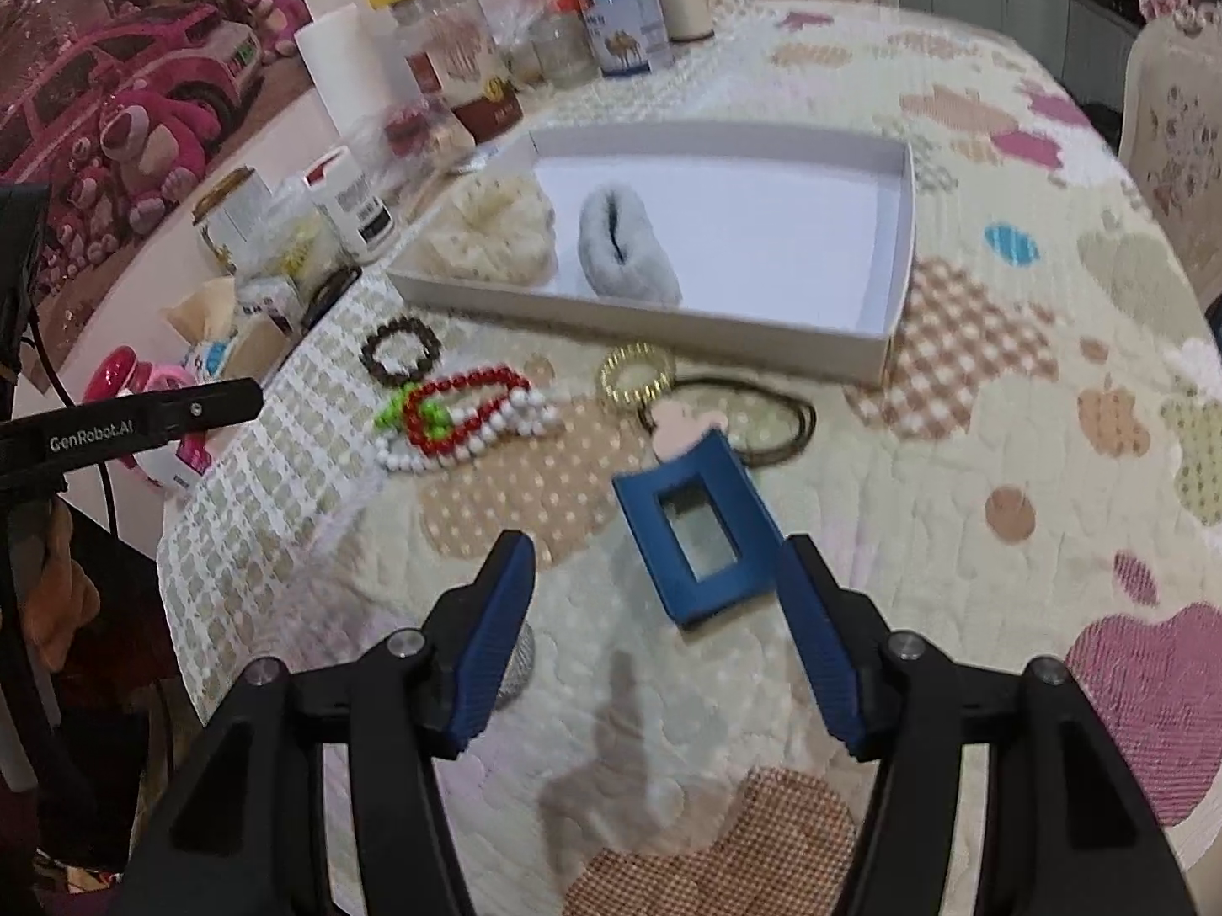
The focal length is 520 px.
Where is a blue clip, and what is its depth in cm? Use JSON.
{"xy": [690, 599], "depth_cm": 16.8}
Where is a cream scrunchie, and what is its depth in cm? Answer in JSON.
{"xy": [493, 227], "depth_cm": 32.2}
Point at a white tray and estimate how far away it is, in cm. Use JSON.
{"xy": [783, 231], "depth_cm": 30.5}
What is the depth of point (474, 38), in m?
0.44
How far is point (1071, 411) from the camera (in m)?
0.19
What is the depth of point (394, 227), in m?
0.43
